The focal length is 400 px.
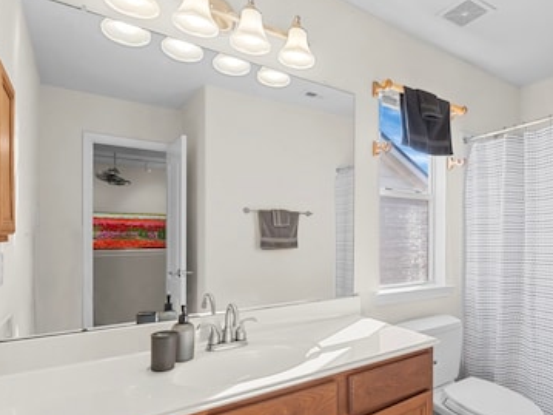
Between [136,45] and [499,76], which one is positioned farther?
[499,76]

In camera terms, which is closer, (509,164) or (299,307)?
(299,307)

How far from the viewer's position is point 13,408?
1.15 meters

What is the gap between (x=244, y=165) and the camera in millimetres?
1797

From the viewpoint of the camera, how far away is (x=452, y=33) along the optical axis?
2201 mm

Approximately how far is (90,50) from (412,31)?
1633mm

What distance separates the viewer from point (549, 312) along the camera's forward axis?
198 centimetres

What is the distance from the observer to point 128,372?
1357 millimetres

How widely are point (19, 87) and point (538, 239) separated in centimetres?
245

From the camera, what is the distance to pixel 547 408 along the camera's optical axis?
1965 mm

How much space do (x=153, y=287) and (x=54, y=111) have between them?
0.68 m

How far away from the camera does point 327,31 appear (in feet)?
6.55

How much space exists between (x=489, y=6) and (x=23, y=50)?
2.01 m

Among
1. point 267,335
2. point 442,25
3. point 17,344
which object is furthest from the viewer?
point 442,25

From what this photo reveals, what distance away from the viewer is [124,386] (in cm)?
124

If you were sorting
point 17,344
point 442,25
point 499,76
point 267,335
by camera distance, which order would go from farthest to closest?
point 499,76, point 442,25, point 267,335, point 17,344

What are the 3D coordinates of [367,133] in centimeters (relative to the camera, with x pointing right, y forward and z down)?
(50, 209, -39)

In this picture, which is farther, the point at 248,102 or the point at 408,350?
the point at 248,102

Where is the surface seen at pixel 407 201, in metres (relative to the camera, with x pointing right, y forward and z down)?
(0.85, 2.43, -0.04)

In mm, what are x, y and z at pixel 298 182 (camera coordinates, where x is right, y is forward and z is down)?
(122, 1912, -115)

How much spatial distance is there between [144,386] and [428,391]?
1.07 m

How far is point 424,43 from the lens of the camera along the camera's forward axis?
7.64 ft

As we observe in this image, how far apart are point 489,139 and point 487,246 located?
71 centimetres
